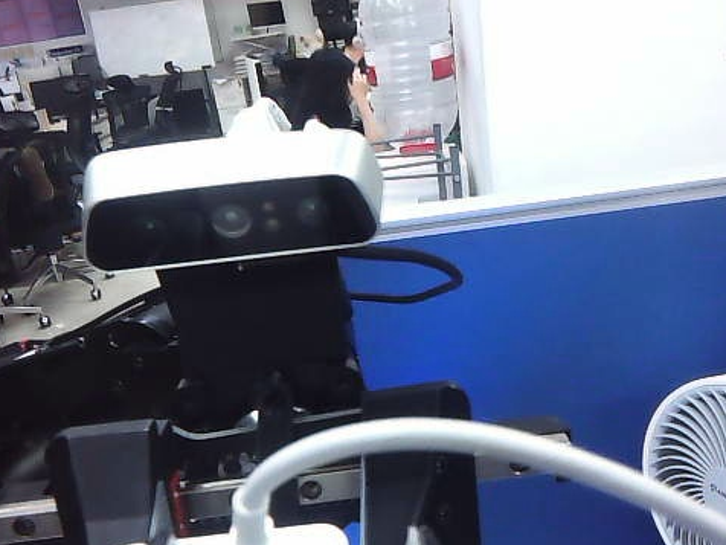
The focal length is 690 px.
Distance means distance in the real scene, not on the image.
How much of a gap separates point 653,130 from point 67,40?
218.97 inches

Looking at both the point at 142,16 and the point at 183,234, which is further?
the point at 142,16

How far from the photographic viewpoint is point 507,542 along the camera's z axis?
29.46 inches

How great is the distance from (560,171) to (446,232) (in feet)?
3.81

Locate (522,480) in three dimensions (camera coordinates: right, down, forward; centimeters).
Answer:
(16.3, 21.3, 71.6)

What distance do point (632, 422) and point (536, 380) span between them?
10.9 cm

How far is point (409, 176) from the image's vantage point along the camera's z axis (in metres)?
2.07

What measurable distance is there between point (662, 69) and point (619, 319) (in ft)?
3.79

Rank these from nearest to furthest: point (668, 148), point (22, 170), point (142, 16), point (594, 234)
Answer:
point (594, 234) → point (668, 148) → point (22, 170) → point (142, 16)

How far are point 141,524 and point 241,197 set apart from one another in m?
0.09

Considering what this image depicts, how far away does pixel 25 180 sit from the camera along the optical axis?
3.82m

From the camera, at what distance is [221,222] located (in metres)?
0.18

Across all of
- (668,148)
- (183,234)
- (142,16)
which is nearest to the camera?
(183,234)

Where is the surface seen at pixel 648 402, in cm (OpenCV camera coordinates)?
(27.8, 12.6, 67.9)

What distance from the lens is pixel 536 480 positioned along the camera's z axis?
716mm

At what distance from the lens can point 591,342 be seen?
0.65 m

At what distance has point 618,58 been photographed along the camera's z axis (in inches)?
62.02

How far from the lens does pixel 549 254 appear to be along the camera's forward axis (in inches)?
24.30

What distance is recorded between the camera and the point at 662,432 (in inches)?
25.05

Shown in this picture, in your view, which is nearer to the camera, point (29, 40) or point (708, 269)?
point (708, 269)

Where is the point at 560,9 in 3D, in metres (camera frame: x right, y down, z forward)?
(0.437, -0.581, 1.541)

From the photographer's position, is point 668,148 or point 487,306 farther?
point 668,148

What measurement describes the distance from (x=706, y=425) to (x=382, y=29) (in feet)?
5.75
